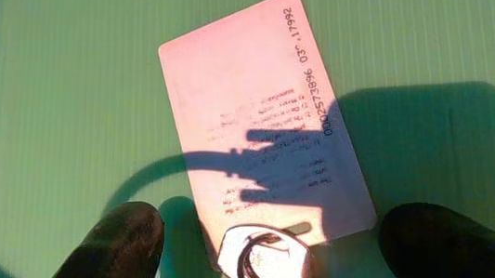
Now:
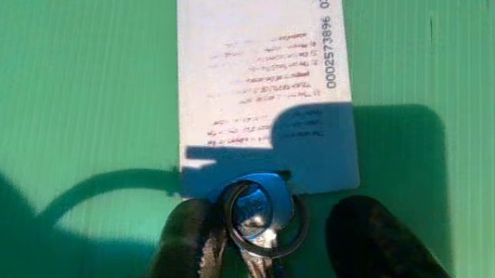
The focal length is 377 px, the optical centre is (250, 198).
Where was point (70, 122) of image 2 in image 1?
hidden
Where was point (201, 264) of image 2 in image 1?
on the gripper
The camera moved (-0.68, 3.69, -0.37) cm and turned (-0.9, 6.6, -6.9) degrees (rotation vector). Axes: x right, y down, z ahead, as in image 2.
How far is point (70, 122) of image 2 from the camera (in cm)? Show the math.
Match in image 1: hidden, so can't triangulate
Depth ≈ 12.4 cm
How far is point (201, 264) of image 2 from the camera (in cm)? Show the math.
Match in image 1: it moves with the camera, so can't triangulate
Depth ≈ 7.6 cm
